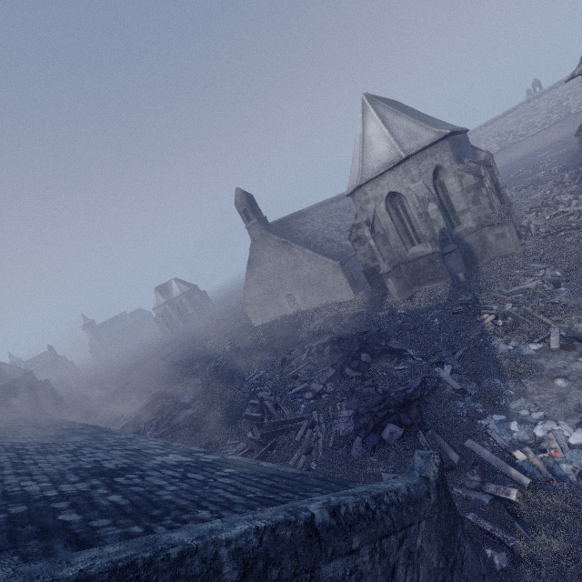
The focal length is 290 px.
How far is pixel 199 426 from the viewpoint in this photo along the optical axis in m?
16.1

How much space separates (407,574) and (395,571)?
238 mm

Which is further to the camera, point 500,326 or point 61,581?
point 500,326

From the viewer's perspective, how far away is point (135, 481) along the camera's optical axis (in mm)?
4141

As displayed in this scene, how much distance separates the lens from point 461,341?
36.0 feet

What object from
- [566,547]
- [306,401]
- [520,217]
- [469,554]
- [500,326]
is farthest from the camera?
[520,217]

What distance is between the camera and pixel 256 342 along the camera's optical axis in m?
26.4

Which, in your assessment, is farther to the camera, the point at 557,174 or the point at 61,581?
the point at 557,174

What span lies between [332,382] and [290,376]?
10.8 feet

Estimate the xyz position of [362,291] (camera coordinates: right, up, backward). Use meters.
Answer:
(5.66, -0.04, -23.08)

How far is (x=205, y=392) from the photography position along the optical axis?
19.9 meters

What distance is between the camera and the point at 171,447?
7.96 metres

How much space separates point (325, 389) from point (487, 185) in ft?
43.8

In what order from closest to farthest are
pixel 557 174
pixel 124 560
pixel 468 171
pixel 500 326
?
pixel 124 560
pixel 500 326
pixel 468 171
pixel 557 174

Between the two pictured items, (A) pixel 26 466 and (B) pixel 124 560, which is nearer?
(B) pixel 124 560

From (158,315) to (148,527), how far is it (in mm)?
79114

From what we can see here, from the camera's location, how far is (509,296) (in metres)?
12.4

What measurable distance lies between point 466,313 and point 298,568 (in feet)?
43.6

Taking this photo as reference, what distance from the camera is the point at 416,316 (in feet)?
48.1

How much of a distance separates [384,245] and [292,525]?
16.8m

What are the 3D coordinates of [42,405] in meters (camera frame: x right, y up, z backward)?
(-33.04, -15.16, -38.66)

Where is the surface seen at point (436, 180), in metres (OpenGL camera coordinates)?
(8.14, 6.16, -16.23)

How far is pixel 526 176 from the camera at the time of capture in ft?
116
